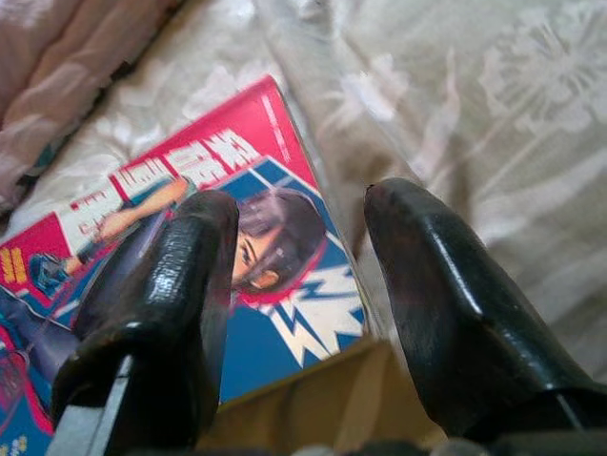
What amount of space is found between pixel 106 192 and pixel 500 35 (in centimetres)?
21.3

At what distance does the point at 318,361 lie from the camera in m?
0.119

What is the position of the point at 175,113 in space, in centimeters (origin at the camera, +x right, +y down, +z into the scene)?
(-8.0, -7.2, 23.7)

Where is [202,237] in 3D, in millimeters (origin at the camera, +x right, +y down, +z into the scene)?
(-18, 2, 68)

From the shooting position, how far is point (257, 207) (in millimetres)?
161

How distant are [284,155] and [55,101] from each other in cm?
21.0

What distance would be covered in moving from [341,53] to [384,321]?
0.140m

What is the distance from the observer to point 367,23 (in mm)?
201

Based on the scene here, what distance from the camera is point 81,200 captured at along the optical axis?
22.2 centimetres

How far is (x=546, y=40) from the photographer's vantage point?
154mm

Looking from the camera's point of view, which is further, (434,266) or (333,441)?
(333,441)

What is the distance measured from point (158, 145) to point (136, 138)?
0.119ft

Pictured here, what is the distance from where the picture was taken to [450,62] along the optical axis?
16.8 centimetres

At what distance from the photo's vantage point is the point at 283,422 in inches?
5.21

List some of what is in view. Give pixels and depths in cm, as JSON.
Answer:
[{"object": "book", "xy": [284, 313], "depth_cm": 13.2}]

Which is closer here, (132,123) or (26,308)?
(26,308)

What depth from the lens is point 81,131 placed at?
278 millimetres

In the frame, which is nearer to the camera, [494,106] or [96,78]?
[494,106]
